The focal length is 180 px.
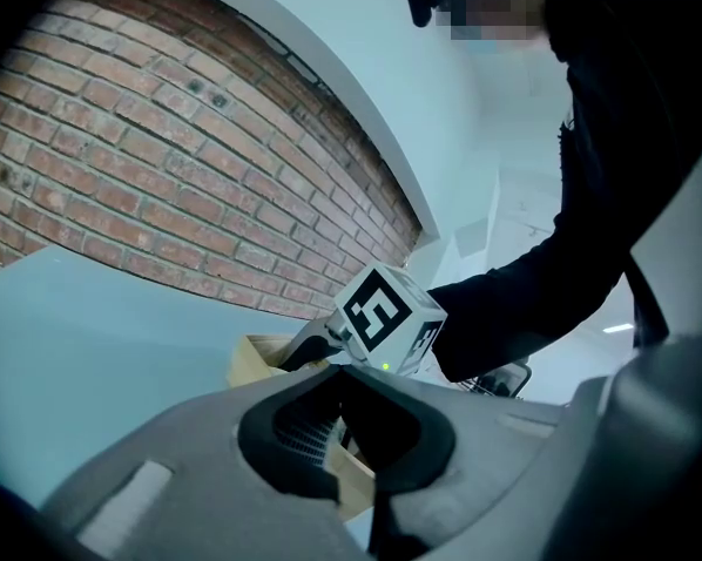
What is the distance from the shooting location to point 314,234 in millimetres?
536

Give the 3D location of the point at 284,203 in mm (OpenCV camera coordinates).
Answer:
(-178, -209, 438)

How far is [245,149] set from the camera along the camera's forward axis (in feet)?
1.052

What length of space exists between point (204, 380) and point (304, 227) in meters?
0.447

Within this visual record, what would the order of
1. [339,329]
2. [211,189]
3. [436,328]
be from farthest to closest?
[211,189] > [339,329] > [436,328]

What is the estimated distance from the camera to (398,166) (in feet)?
1.861

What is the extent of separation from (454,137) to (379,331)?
1142 millimetres

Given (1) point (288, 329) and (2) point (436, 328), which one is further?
(1) point (288, 329)

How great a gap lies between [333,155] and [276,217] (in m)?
0.269

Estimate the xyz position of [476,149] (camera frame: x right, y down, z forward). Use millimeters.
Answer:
(840, -871, 887)

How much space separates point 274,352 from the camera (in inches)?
9.93

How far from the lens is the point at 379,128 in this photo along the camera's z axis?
43.7cm

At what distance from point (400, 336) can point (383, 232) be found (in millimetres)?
708

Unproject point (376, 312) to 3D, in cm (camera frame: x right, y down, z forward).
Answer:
(2.0, 2.6, 14.1)

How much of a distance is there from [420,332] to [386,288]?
42mm

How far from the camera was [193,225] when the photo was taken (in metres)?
0.302

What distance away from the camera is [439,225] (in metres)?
0.869

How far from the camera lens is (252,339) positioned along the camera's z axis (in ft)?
0.694

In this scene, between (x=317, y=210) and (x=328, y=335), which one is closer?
(x=328, y=335)

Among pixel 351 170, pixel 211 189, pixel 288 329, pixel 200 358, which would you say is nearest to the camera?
pixel 200 358

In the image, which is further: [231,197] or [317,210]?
[317,210]

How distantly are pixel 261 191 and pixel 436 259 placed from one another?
2.880ft

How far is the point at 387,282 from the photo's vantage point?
0.138 m
